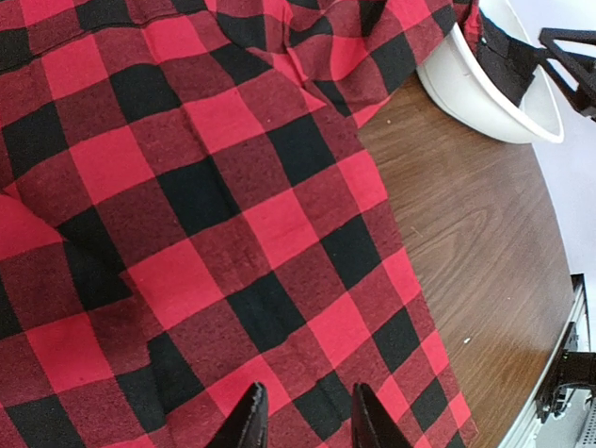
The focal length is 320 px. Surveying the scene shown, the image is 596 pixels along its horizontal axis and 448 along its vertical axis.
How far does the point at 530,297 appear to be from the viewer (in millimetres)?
341

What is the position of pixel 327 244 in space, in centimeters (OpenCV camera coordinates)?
(2.0, 1.4, 21.3)

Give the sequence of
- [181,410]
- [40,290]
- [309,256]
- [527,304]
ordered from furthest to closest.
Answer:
[527,304], [309,256], [181,410], [40,290]

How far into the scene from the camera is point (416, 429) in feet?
0.709

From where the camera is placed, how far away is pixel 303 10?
25.3 centimetres

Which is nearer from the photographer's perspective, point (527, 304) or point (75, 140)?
point (75, 140)

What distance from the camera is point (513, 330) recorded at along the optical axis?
0.309m

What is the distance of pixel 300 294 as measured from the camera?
19.6 cm

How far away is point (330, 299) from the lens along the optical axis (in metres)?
0.205

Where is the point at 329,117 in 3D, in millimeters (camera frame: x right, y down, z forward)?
(22, -75, 214)

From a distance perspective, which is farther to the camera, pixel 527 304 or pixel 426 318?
pixel 527 304

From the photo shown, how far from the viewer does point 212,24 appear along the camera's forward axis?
0.205m

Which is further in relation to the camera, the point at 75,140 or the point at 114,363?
the point at 75,140

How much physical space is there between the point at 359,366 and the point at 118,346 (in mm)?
157

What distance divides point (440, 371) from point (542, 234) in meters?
0.318

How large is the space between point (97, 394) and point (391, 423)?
143mm

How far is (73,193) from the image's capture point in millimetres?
147

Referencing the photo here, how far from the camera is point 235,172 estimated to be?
19.2 centimetres

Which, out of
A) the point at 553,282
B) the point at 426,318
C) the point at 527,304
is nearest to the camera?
the point at 426,318

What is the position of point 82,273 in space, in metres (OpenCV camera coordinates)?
(-0.105, 0.023, 0.129)

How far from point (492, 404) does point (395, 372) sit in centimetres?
18.0

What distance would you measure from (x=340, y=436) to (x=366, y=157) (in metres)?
0.199

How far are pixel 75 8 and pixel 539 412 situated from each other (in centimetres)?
69.8
